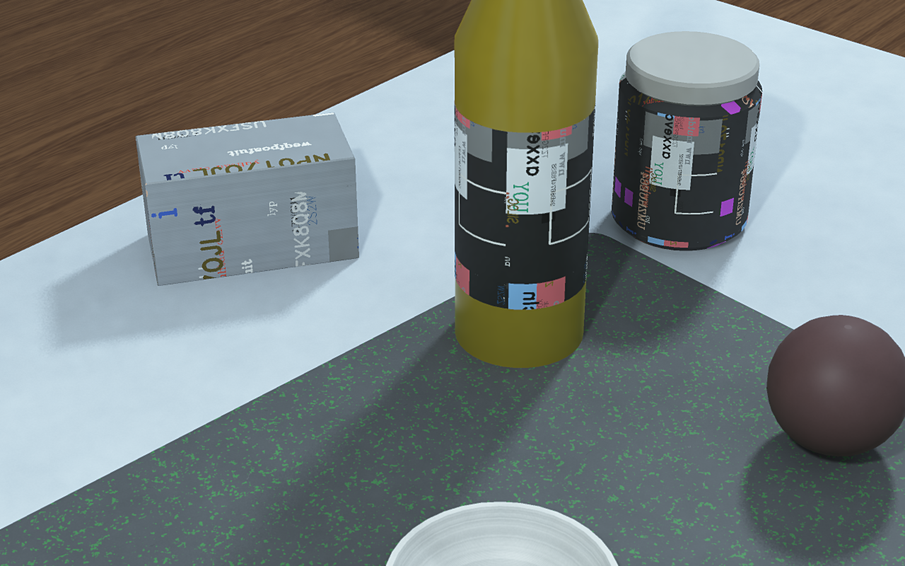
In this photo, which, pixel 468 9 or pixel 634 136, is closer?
pixel 468 9

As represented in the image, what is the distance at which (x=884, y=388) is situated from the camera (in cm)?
77.5

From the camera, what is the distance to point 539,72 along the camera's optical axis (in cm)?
78.7

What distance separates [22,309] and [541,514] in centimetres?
37.5

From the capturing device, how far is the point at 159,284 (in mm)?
959

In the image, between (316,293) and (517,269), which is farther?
(316,293)

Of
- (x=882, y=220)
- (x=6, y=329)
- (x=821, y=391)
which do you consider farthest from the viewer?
(x=882, y=220)

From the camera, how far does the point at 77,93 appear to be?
8.780ft

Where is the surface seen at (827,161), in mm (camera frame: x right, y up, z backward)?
(265, 86, -1095)

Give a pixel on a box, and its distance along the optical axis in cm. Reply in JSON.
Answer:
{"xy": [248, 197], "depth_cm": 94.3}

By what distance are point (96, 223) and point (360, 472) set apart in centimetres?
31.9

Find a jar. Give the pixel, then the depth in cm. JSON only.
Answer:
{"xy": [686, 140], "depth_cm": 94.5}

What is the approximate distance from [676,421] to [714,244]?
0.182m

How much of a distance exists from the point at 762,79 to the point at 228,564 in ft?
2.128

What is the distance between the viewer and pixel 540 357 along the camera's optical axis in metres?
0.883

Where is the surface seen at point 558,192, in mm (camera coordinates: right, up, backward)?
(57, 48, -829)

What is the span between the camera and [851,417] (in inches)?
30.50

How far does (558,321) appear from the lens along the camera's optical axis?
87.6 cm

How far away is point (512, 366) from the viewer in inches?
34.86
